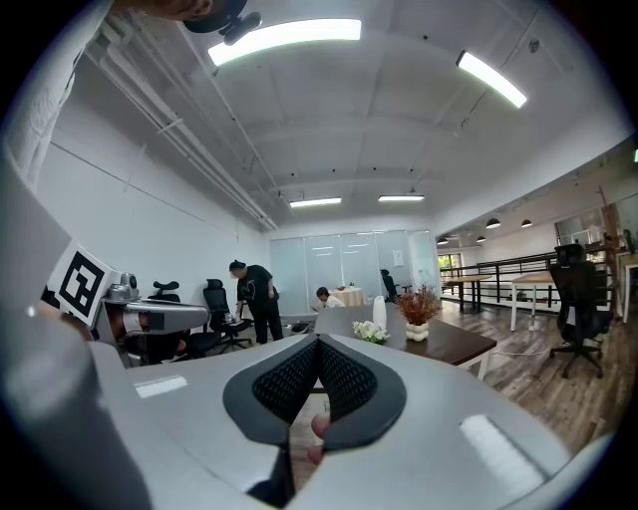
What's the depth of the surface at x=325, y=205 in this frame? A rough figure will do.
4.5 meters
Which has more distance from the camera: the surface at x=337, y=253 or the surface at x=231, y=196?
The surface at x=337, y=253
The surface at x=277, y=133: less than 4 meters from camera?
Yes
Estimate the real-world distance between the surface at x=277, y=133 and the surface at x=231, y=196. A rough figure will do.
1.4 meters
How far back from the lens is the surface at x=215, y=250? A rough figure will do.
2.4 meters
